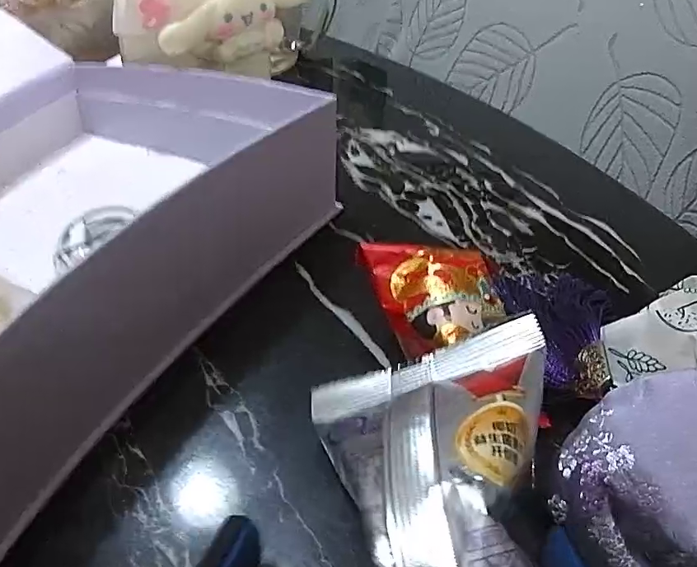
[request] Using depth, how far is the lilac satin pouch at pixel (672, 475) from the spot at (622, 141)? Measure in cm. Tell me briefly.
[reply] Looks like 33.4 centimetres.
[request] Depth to the silver foil packet at pixel (465, 557), please. Measure in cm. Tell me briefly.
[reply] About 9.2 centimetres from the camera.
[request] Is the open lilac box at pixel (53, 246) farther from the camera than the red doll packet at pixel (440, 296), or is it the other way around? Answer in a sentence.
[reply] The open lilac box is the farther one.
